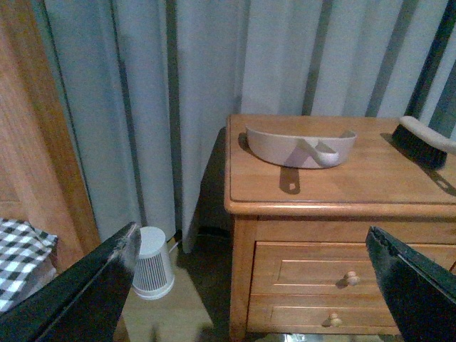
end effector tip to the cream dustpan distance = 0.438 metres
